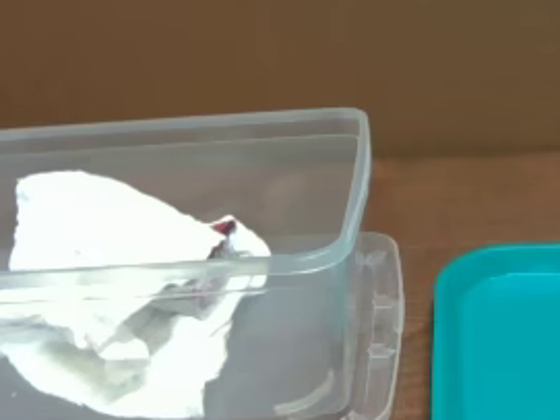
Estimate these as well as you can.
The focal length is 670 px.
Measured from the camera, the farther of the point at (389, 42) and the point at (494, 321) is the point at (389, 42).
In the real scene, the point at (494, 321) and the point at (323, 137) are separated by 15.7 centimeters, point to point.
Seen from the camera, the point at (114, 245) lies at a depth of 40.2 centimeters.
Comparing how far the point at (34, 234) and the point at (162, 282) are from the camera, the farther is the point at (34, 234).
The point at (294, 301) has a depth from the camera of 28.8 centimeters.
